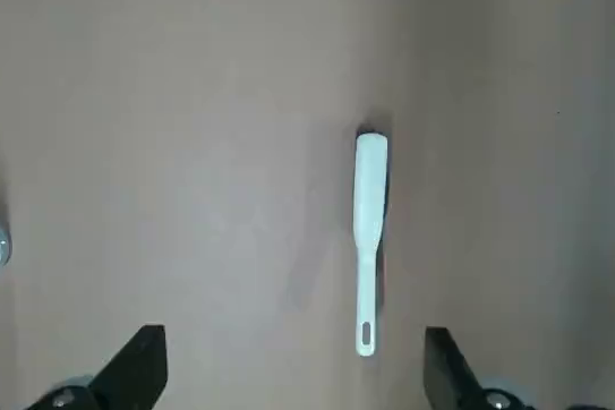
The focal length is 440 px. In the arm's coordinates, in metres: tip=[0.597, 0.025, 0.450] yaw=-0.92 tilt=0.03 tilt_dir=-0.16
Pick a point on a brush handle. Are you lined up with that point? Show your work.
Brush handle: pixel (366, 259)
Going straight down, the gripper lands at: (314, 193)
Error right in the image ≈ 0.065 m
Error up in the image ≈ -0.078 m
Image right, in the arm's axes = (cos(yaw), sin(yaw)) = (cos(-0.92), sin(-0.92)) = (0.606, -0.796)
Image up, in the arm's axes = (-sin(yaw), cos(yaw)) = (0.796, 0.606)
Move = error right × image right + error up × image up = 0.065 × (0.606, -0.796) + (-0.078) × (0.796, 0.606) = (-0.023, -0.099) m
Goal = tip + move = (0.597, 0.025) + (-0.023, -0.099) = (0.574, -0.074) m
Distance to move = √((-0.023)² + (-0.099)²) = 0.102 m
Lined up (within 0.02 m)? 0.102 ≥ 0.02, so no
